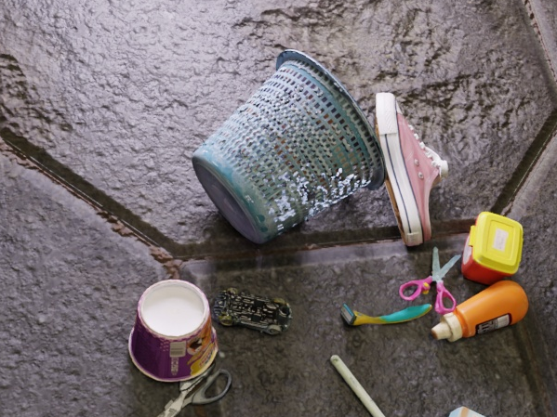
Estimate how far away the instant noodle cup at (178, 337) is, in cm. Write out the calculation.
Opposite edges: (173, 279), (173, 382)
Physical span parallel to the image plane ≈ 12.9 cm
Span in pixels = 382 − 279 = 103 px
Focal length ≈ 850 px
Depth = focal length × physical span ÷ span in pixels = 850 × 12.9 ÷ 103 = 106.5 cm
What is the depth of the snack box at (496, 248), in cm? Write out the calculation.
Opposite edges: (489, 211), (489, 285)
Physical span parallel to the image plane ≈ 11.1 cm
Span in pixels = 285 − 211 = 74 px
Depth = focal length × physical span ÷ span in pixels = 850 × 11.1 ÷ 74 = 127.5 cm
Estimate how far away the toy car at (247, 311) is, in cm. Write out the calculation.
Opposite edges: (213, 303), (289, 321)
Physical span parallel to the image plane ≈ 10.5 cm
Span in pixels = √((289 − 213)² + (321 − 303)²) = 78 px
Depth = focal length × physical span ÷ span in pixels = 850 × 10.5 ÷ 78 = 114.4 cm
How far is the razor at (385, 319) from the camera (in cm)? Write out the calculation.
Opposite edges: (340, 311), (430, 311)
Physical span parallel to the image plane ≈ 12.7 cm
Span in pixels = 430 − 340 = 90 px
Depth = focal length × physical span ÷ span in pixels = 850 × 12.7 ÷ 90 = 119.9 cm
